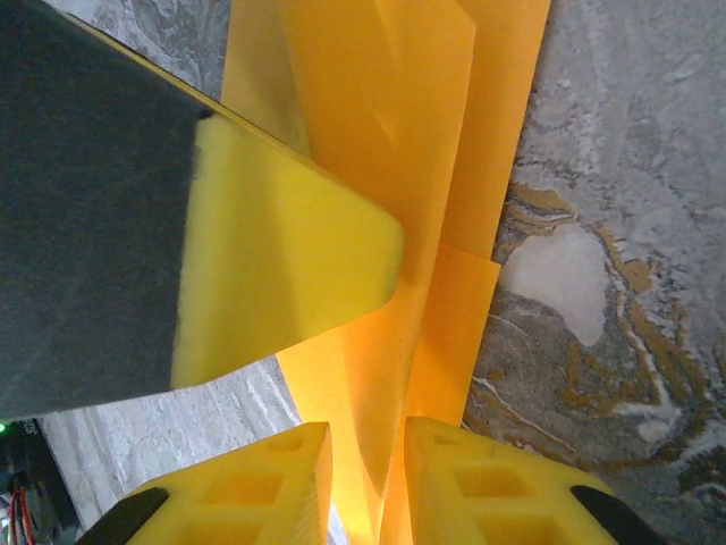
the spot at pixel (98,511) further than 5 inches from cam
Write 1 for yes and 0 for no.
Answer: 1
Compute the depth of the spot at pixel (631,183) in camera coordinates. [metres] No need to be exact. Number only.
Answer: 0.07
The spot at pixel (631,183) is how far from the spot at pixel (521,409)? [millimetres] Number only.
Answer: 47
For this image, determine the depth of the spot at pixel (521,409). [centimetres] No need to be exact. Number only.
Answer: 9
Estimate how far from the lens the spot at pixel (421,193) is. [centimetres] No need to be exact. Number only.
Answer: 9
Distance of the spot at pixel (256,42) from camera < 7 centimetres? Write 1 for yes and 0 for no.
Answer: 0
